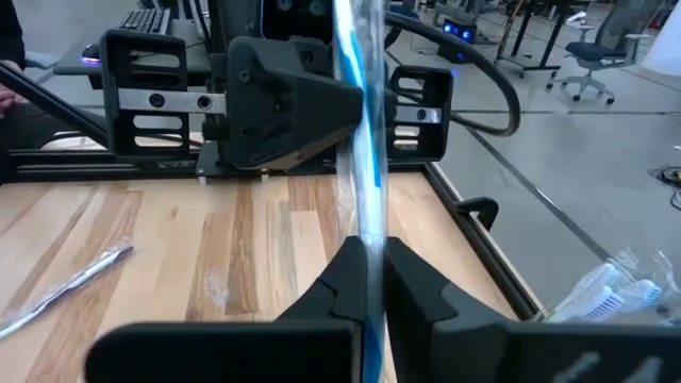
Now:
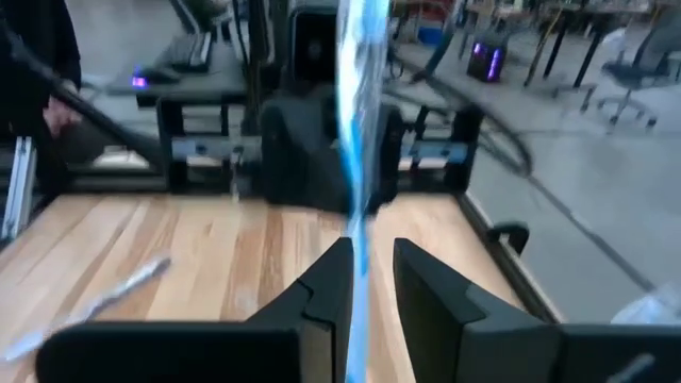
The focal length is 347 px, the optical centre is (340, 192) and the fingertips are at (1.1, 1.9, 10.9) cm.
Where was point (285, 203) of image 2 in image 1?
[256, 180]
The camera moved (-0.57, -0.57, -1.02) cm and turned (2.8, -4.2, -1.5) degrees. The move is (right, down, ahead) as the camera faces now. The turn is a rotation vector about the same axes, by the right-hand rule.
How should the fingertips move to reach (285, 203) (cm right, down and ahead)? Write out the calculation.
In image 1: (256, 180)
Lens distortion: small
With the camera's turn undone = (256, 180) rotated by (-2.8, 4.2, 1.5) degrees = (283, 195)
Parallax in y = 195 - 203 = -8 px, too small to triangulate
Depth by eye ≈ 18.5 cm
Right of the camera = (x - centre x) · depth / focal length = (285 - 340) · 18.5 / 347 = -2.9 cm
Down from the camera = (y - centre y) · depth / focal length = (203 - 192) · 18.5 / 347 = 0.6 cm
Offset = (right, down, depth) - fingertips = (-2.9, 0.6, 18.5) - (1.1, 1.9, 10.9) = (-4.0, -1.3, 7.6) cm
If I closed now, would that point be between the fingertips? no
